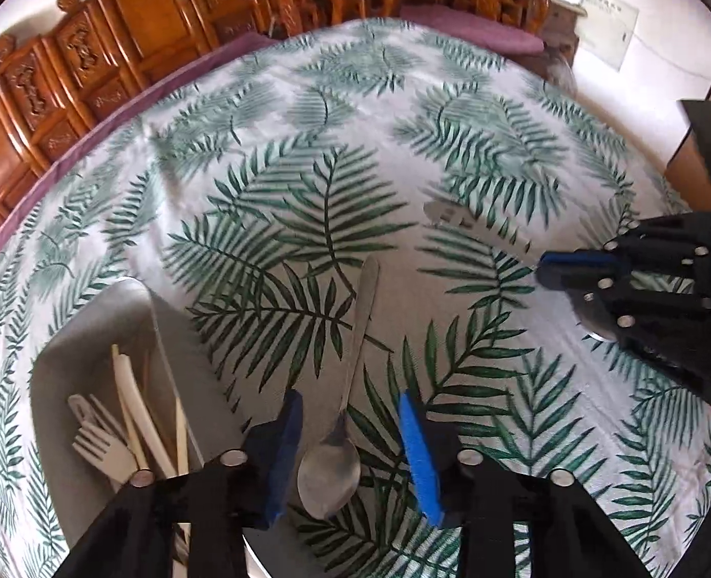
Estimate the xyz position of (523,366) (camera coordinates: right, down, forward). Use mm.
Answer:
(92, 41, 151)

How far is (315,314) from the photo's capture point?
0.571ft

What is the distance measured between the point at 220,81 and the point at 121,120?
55.6 cm

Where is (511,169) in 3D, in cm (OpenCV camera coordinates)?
(12.6, -10.0, 22.2)

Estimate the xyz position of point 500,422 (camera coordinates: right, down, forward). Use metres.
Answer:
(0.075, 0.067, 0.139)

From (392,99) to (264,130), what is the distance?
0.129 m

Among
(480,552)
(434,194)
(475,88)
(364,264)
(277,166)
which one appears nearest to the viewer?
(480,552)

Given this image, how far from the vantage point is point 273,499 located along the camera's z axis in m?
0.067

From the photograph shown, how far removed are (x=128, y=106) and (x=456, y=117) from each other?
3.119 ft

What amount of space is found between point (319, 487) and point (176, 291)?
15.3 cm

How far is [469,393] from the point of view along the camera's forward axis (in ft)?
0.484

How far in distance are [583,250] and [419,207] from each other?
0.365 feet

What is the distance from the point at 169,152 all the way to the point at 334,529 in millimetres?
360

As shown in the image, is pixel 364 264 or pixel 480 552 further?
pixel 364 264

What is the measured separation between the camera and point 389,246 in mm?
191

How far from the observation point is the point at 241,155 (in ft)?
0.820

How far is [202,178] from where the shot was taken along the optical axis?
24.1 cm

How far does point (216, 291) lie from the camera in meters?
0.187

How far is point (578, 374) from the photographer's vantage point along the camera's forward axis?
0.477ft

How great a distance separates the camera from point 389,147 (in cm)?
23.7

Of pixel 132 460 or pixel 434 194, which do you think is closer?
pixel 132 460

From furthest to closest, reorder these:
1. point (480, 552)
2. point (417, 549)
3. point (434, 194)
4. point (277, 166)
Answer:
point (277, 166) > point (434, 194) > point (417, 549) > point (480, 552)

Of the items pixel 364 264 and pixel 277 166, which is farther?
pixel 277 166
